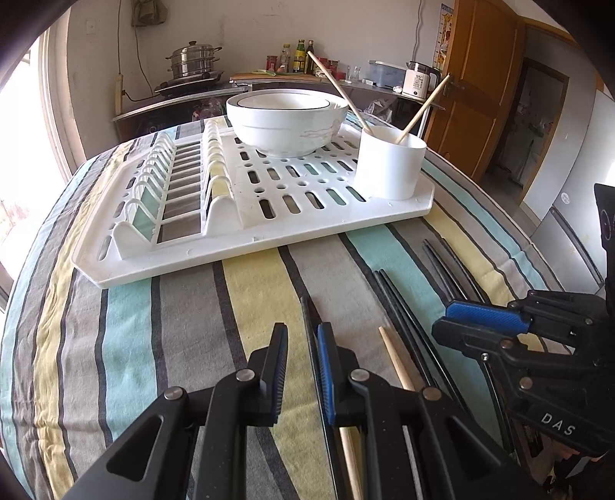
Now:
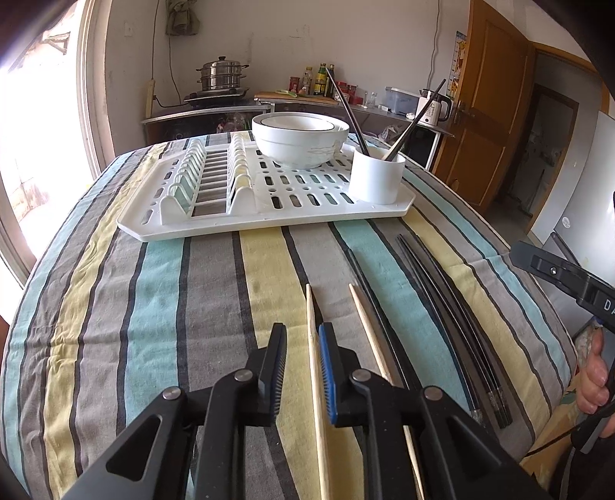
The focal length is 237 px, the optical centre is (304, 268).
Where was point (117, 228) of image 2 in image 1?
[73, 266]
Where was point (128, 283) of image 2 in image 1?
[94, 350]
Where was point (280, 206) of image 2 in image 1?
[272, 214]
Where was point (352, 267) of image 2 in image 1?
[379, 298]
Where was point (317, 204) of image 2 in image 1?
[320, 206]
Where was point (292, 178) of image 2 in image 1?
[283, 171]
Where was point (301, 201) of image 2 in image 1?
[299, 204]
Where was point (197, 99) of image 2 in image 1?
[169, 88]
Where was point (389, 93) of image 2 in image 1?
[374, 67]
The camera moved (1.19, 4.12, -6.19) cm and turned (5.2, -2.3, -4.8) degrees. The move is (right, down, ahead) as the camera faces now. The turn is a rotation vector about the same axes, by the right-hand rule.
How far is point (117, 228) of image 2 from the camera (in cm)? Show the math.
Match in image 1: (73, 266)
Lens distortion: too large to triangulate
Estimated depth ≈ 22.5 cm
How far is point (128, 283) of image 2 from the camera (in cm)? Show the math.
Match in image 1: (94, 350)
Lens distortion: too large to triangulate
Estimated depth ≈ 17.3 cm
